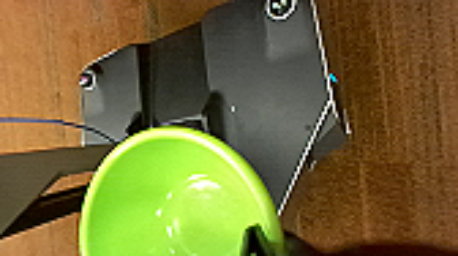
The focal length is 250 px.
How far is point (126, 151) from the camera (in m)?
0.141
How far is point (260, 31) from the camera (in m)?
0.468
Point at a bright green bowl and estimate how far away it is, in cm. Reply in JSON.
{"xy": [178, 194], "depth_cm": 17.9}
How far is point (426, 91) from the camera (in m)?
0.606
